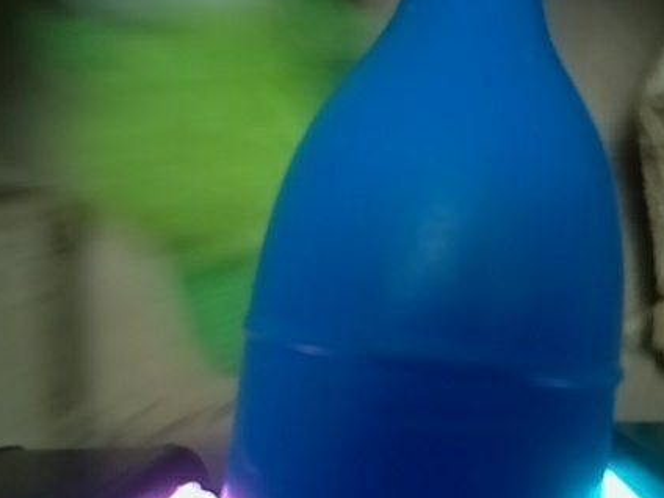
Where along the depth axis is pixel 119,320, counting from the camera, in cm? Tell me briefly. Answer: From the lens, pixel 119,320 is about 9.2 cm away.
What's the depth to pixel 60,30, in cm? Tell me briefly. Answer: Relative to the camera, pixel 60,30 sits at a depth of 9.6 cm.
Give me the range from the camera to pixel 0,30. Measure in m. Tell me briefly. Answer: The estimated depth of pixel 0,30 from the camera is 0.096 m.
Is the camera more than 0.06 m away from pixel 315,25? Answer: Yes.
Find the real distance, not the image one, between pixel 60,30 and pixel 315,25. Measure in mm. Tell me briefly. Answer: A string stretched from pixel 60,30 to pixel 315,25 would measure 46 mm.
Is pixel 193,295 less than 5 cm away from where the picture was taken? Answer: No.
